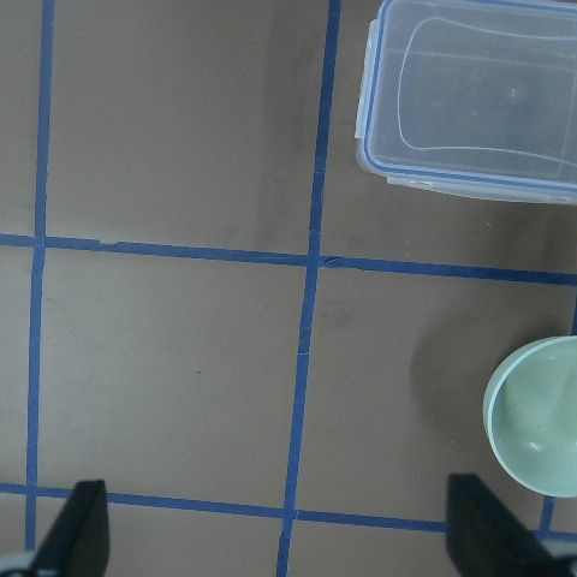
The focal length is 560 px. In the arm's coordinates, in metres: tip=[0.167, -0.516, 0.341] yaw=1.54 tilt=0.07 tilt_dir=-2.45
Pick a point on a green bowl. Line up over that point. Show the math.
Green bowl: pixel (548, 399)
Where the gripper would land: (263, 329)
Error right in the image: about 0.251 m
Error up in the image: about -0.066 m
Image right, in the arm's axes = (cos(yaw), sin(yaw)) = (cos(1.54), sin(1.54)) = (0.031, 1.000)
Image up, in the arm's axes = (-sin(yaw), cos(yaw)) = (-1.000, 0.031)
Move = error right * image right + error up * image up = 0.251 * (0.031, 1.000) + (-0.066) * (-1.000, 0.031) = (0.074, 0.249) m
Goal = tip + move = (0.167, -0.516) + (0.074, 0.249) = (0.241, -0.267) m
Length of the move = sqrt(0.074^2 + 0.249^2) = 0.260 m
Lined up before moving (within 0.02 m)? 0.260 >= 0.02, so no
